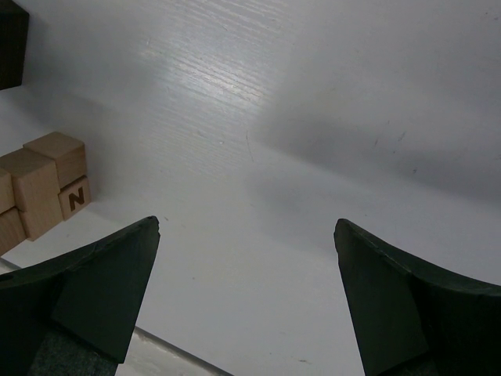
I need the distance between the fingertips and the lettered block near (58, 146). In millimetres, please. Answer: 176 mm.
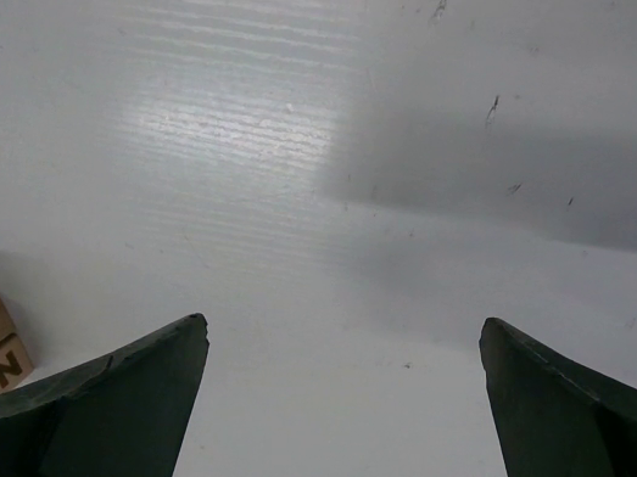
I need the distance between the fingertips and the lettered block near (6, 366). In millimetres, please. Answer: 248 mm.
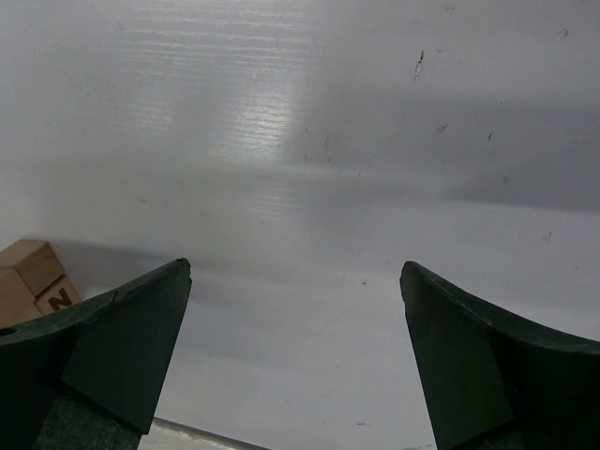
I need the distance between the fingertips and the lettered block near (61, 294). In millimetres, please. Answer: 238 mm.
